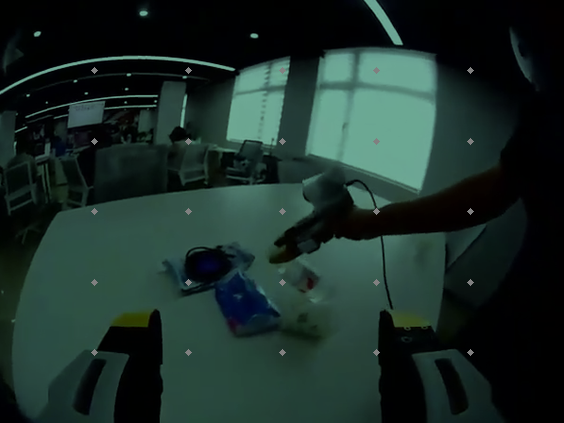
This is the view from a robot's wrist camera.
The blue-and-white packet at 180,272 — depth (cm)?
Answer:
42cm
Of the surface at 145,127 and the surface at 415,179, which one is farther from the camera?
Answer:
The surface at 145,127
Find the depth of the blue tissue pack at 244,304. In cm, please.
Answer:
35cm
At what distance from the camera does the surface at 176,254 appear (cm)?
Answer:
48cm
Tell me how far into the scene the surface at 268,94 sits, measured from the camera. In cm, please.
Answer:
315cm
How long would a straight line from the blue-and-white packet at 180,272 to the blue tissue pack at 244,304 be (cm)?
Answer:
18cm
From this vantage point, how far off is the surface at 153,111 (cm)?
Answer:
444cm
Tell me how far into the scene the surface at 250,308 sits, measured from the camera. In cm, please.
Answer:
34cm
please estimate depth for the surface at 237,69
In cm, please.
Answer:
368cm
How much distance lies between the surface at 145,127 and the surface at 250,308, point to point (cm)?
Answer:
627cm
